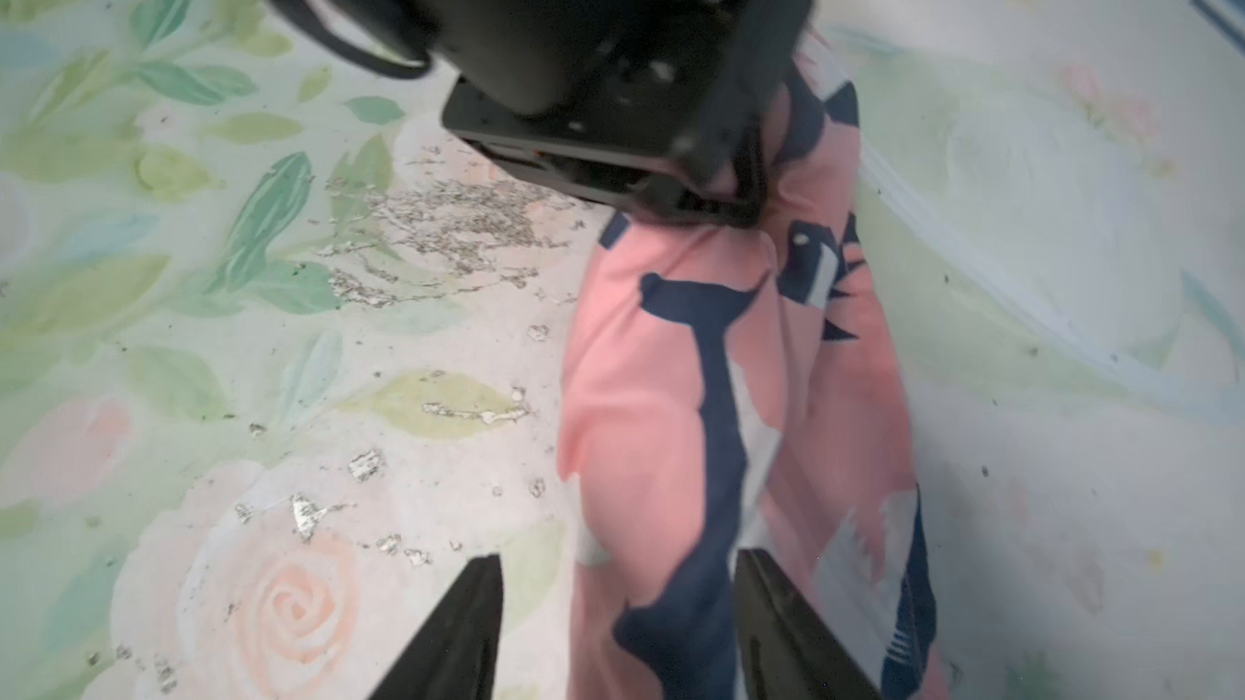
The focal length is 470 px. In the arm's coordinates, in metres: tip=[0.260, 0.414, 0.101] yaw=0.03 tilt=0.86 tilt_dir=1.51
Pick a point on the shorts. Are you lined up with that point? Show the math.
Shorts: pixel (654, 410)
Where the gripper would land if lowered straight down: (591, 552)
Gap right in the picture ≈ 0.016 m
Gap up in the picture ≈ 0.034 m
Picture right, in the arm's axes = (cos(yaw), sin(yaw)) = (cos(0.03), sin(0.03)) = (1.000, 0.030)
Picture up, in the arm's axes = (-sin(yaw), cos(yaw)) = (-0.030, 1.000)
Move = gap right · picture right + gap up · picture up = 0.016 · (1.000, 0.030) + 0.034 · (-0.030, 1.000) = (0.015, 0.034) m
New position = tip + move = (0.260, 0.414) + (0.015, 0.034) = (0.275, 0.448) m
Length of the move = √(0.015² + 0.034²) = 0.037 m
Lined up (within 0.02 m)? 0.037 ≥ 0.02, so no
